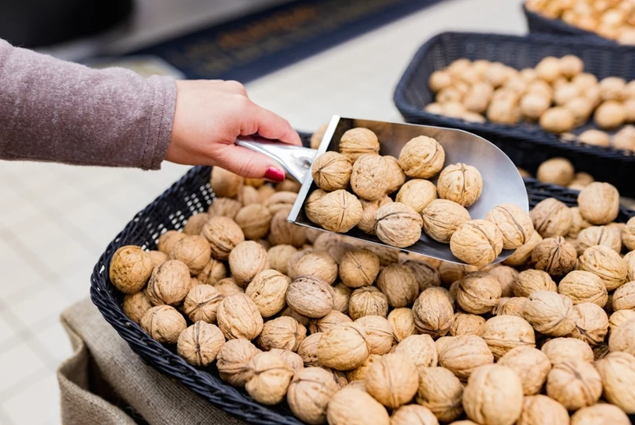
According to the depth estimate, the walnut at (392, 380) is 20.9 inches from the camera.
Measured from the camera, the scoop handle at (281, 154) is 26.8 inches away.
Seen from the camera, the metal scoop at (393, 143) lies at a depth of 27.0 inches.
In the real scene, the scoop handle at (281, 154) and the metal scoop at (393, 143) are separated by 3.7 inches, point to point.
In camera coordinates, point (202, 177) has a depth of 29.6 inches.
